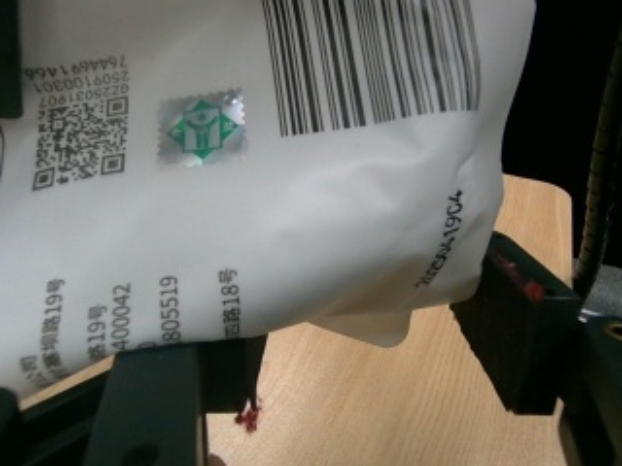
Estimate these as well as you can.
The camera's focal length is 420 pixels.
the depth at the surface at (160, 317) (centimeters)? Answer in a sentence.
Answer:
The z-distance from the camera to the surface at (160, 317) is 5.8 cm.
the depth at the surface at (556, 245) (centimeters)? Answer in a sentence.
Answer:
The z-distance from the camera to the surface at (556, 245) is 28.7 cm.
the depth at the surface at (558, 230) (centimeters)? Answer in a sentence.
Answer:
The z-distance from the camera to the surface at (558, 230) is 30.2 cm.
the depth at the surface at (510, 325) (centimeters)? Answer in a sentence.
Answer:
The z-distance from the camera to the surface at (510, 325) is 7.3 cm.
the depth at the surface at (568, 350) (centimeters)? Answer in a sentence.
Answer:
The z-distance from the camera to the surface at (568, 350) is 6.9 cm.
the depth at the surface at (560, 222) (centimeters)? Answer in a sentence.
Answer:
The z-distance from the camera to the surface at (560, 222) is 31.1 cm.
